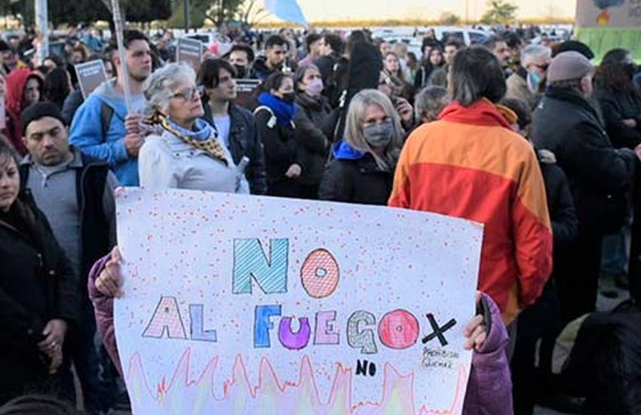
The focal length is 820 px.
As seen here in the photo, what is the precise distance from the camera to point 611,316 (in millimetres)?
3085

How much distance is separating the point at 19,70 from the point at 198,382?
5.83m

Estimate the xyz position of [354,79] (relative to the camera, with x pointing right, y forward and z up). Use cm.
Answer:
(25, 599, 94)

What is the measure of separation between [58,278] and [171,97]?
0.98 metres

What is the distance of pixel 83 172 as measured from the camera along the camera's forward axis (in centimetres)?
417

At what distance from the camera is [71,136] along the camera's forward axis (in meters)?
5.11

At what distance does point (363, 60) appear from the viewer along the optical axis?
237 inches

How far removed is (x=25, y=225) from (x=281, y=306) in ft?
5.96

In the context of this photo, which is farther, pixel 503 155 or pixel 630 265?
pixel 630 265

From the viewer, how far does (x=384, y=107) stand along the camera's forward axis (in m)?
4.25

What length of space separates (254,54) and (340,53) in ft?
9.77

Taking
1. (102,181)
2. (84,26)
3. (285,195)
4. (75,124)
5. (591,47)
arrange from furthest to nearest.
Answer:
(84,26), (591,47), (285,195), (75,124), (102,181)

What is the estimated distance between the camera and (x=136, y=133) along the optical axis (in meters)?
4.61

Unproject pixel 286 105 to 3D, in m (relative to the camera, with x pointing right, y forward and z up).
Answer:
(-0.26, 6.28, 0.79)

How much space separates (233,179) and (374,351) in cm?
210

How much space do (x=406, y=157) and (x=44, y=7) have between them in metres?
14.8

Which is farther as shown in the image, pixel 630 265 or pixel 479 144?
pixel 630 265

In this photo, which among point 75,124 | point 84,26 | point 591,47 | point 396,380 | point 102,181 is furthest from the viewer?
point 84,26

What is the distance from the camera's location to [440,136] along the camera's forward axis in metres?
3.43

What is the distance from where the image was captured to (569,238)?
3984 millimetres

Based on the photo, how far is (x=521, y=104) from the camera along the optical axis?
4.58 metres

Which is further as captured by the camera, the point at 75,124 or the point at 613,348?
the point at 75,124

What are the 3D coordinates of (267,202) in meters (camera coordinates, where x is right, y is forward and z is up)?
(-0.13, 2.08, 0.01)
